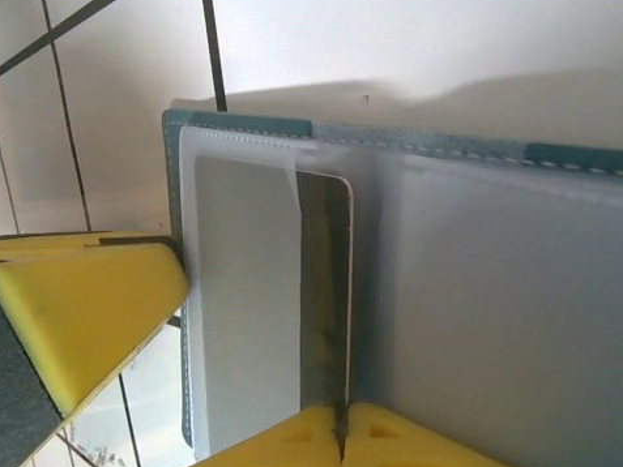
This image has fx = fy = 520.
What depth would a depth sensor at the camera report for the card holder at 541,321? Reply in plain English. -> I'd say 73 millimeters.
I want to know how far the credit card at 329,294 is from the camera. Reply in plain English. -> The credit card at 329,294 sits about 101 millimeters away.
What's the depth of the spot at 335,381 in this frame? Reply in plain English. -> That's 103 millimeters.
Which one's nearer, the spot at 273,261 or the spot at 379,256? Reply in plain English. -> I'd say the spot at 379,256.
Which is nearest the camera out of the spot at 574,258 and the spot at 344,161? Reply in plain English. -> The spot at 574,258 is the nearer one.
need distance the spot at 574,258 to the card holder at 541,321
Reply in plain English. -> ~11 millimeters
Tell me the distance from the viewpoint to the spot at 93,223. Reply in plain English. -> Somewhere near 199 millimeters.
